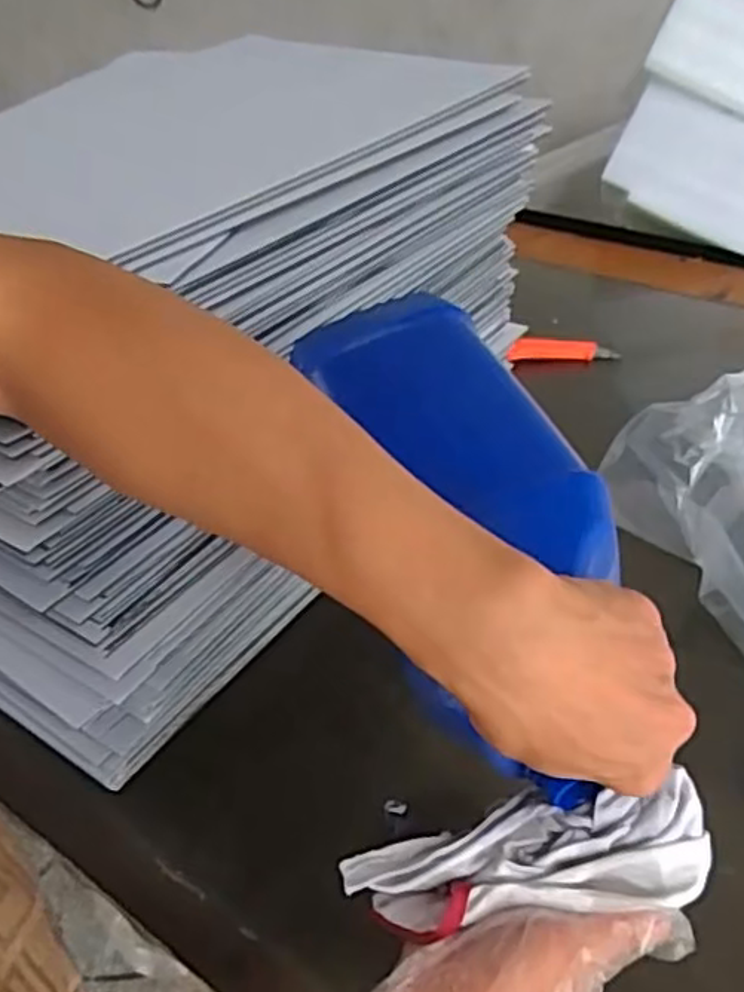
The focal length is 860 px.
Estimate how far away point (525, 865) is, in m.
0.42
